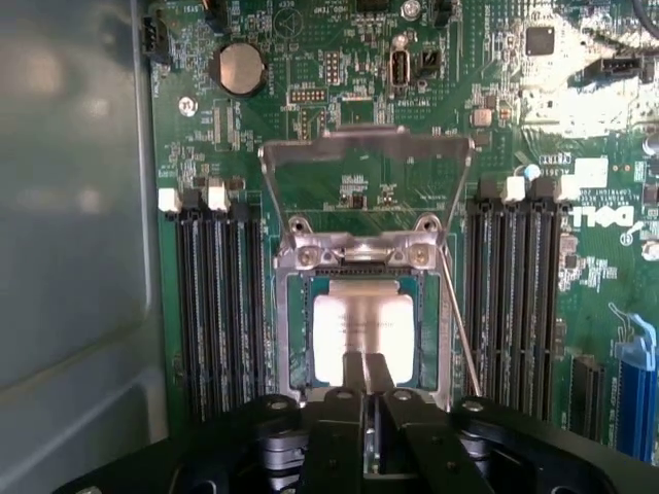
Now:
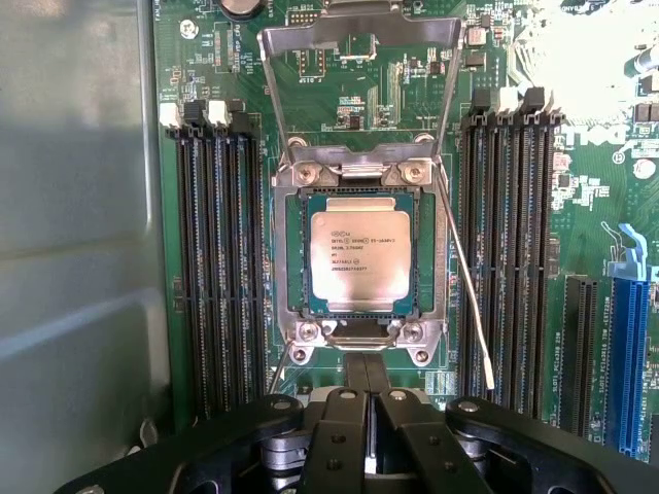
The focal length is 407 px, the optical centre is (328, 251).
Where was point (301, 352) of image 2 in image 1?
hidden
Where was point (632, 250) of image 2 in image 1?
[641, 339]
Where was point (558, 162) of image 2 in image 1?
[565, 244]
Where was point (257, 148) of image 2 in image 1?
[258, 228]
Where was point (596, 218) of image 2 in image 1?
[603, 299]
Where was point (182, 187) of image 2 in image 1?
[182, 267]
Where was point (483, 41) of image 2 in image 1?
[489, 121]
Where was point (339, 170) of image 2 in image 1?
[342, 253]
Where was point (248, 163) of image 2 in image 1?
[249, 243]
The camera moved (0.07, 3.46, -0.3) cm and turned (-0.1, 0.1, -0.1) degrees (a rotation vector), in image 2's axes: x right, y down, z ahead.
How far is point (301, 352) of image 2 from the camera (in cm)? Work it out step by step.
In image 1: hidden, so can't triangulate
Depth by eye ≈ 18.7 cm
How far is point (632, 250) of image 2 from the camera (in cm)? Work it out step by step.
In image 1: (641, 339)
Lens distortion: small
Corrected for the turn = (641, 339) rotated by (0.1, -0.1, 0.1) degrees = (640, 339)
Shift in y = 339 − 250 = 89 px
Pixels from centre = 339 − 251 = 88 px
Depth = (focal length × move down − pixels from centre × move ahead) / shift = (407 × 3.46 − 88 × (-0.3)) / 89 = (1408.22 − (-26.4)) / 89 = 1434.62 / 89 = 16.1 cm
